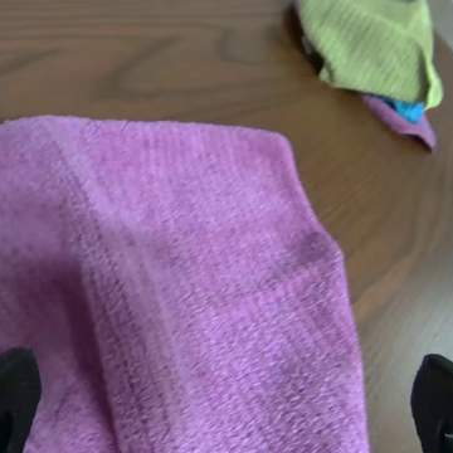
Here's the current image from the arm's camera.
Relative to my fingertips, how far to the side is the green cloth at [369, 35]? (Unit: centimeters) Right by 14.6 cm
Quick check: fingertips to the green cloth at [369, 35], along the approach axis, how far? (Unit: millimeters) About 382 mm
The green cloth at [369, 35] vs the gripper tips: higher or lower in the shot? Higher
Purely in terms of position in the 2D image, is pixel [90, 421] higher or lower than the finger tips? Lower
